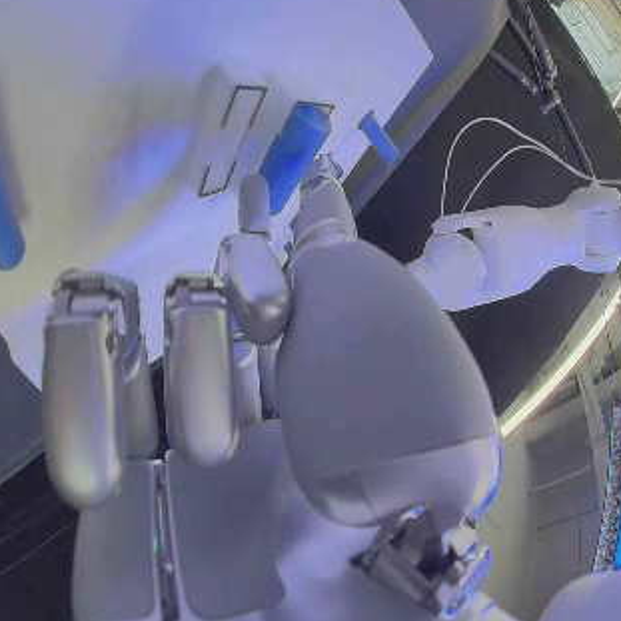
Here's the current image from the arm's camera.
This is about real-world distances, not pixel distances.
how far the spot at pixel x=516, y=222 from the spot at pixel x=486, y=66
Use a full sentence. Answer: The spot at pixel x=516, y=222 and the spot at pixel x=486, y=66 sit about 0.436 m from each other.
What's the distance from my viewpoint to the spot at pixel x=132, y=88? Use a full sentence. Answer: The depth at the spot at pixel x=132, y=88 is 0.066 m.
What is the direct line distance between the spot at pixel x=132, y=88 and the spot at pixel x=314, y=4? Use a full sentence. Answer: Taking depth into account, the spot at pixel x=132, y=88 and the spot at pixel x=314, y=4 are 0.084 m apart.
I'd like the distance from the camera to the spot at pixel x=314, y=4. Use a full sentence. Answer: From the lens, the spot at pixel x=314, y=4 is about 0.088 m away.
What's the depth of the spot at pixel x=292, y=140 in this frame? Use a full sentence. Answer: The z-distance from the camera to the spot at pixel x=292, y=140 is 0.123 m.
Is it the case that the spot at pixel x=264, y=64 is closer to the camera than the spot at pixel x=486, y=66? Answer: Yes.
